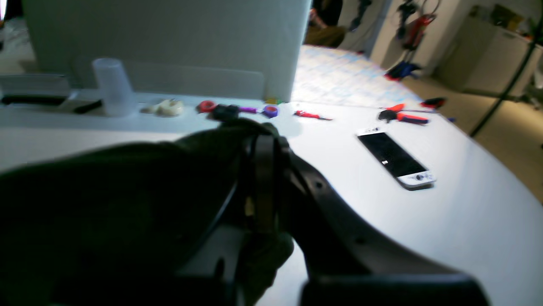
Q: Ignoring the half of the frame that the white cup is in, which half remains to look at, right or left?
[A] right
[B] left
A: A
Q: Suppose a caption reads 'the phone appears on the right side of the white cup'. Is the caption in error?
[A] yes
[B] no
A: B
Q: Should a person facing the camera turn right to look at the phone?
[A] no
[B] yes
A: A
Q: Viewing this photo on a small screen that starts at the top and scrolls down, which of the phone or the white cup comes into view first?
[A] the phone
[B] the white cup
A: B
